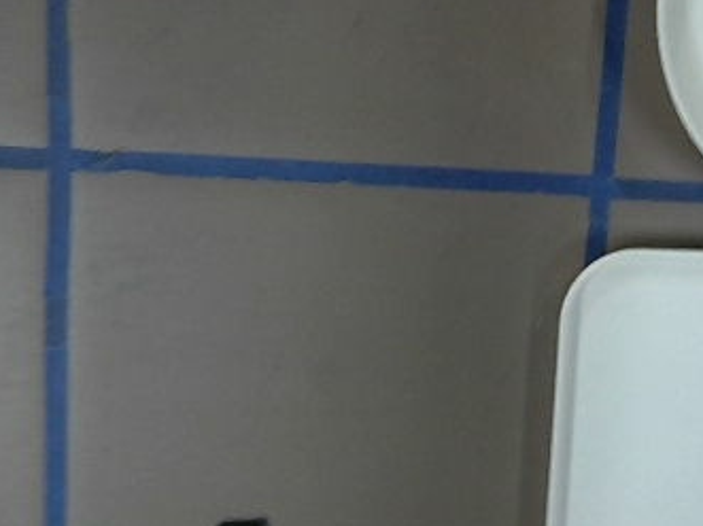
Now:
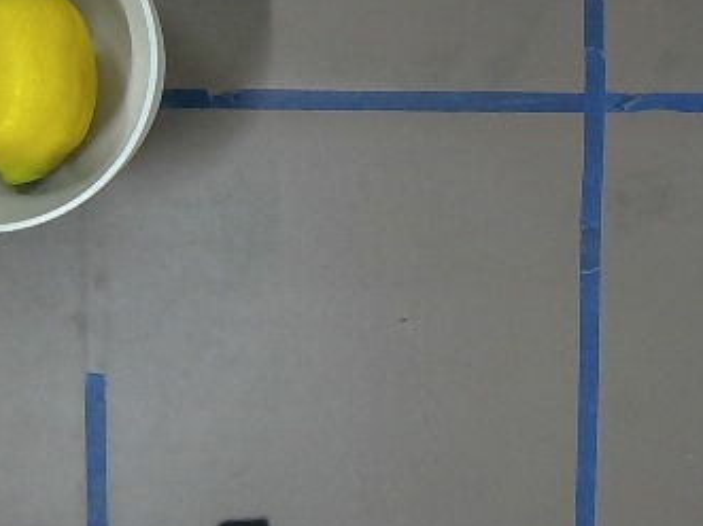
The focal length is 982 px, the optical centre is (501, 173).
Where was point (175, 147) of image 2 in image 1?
out of view
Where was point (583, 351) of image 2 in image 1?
[49, 432]
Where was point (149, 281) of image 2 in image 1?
out of view
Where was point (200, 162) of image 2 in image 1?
out of view
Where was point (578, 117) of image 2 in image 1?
[41, 175]
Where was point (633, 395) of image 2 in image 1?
[109, 481]
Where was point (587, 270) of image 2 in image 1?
[53, 345]
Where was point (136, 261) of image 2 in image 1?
out of view
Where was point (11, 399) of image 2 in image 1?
out of view
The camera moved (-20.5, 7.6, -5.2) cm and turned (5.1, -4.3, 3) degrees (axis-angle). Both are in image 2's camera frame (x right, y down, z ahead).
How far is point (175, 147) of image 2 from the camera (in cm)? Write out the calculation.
Match in image 1: out of view, so can't triangulate
Depth ≈ 48.7 cm
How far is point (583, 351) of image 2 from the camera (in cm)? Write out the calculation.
Match in image 1: (49, 432)
Lens distortion: small
Without the rotation = (49, 432) rotated by (-5.1, 4.3, -3) degrees = (140, 540)
Parallax in x = 140 − 583 = -443 px
Pixels from centre = 140 − 501 = -361 px
Depth = (focal length × move right − pixels from centre × move ahead) ÷ parallax = (982 × (-20.5) − (-361) × (-5.2)) ÷ (-443) = (-20131 − 1877.2) ÷ (-443) = -22008.2 ÷ (-443) = 49.7 cm
